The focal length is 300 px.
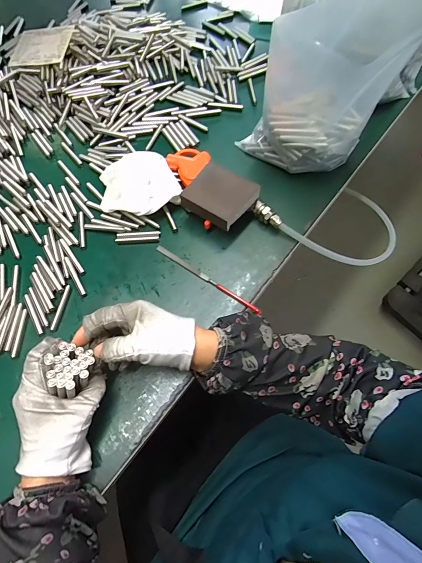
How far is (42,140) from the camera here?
49.1 cm

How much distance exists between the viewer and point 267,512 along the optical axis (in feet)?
0.887

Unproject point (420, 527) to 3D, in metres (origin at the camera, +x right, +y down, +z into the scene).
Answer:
(0.112, 0.132, 0.163)

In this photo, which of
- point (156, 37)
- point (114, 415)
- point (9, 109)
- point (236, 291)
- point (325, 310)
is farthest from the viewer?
point (325, 310)

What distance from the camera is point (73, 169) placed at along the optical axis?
0.466m

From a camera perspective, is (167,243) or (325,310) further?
(325,310)

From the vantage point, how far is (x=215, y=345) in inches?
11.94

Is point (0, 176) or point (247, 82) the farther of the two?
point (247, 82)

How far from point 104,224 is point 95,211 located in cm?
2.8

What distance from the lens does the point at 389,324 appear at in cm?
113.2

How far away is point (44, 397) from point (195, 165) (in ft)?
1.117

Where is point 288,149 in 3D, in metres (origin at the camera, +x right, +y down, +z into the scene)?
(0.105, -0.179, 0.414)

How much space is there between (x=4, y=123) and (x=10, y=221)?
0.195 metres

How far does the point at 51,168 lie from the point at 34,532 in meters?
0.446

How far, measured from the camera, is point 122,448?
32.1cm

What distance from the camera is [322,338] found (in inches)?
13.25

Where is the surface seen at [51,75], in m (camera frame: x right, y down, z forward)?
(-0.281, -0.364, 0.539)

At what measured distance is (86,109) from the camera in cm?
50.3

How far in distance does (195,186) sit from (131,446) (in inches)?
12.34

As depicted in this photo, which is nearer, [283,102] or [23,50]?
[283,102]

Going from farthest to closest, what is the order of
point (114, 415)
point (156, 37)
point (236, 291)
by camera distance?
point (156, 37), point (236, 291), point (114, 415)

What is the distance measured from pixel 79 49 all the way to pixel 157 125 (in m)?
0.216

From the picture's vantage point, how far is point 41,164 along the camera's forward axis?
0.469m
